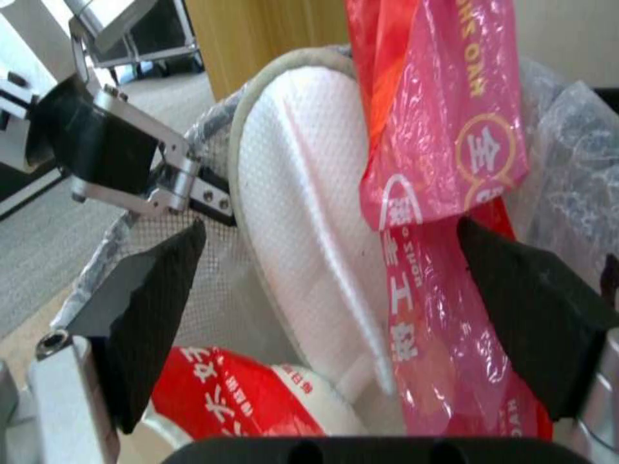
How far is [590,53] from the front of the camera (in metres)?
0.69

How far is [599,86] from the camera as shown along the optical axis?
70.0cm

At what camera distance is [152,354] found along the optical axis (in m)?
0.08

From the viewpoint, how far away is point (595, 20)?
2.174ft

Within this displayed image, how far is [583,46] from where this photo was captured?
0.69 m
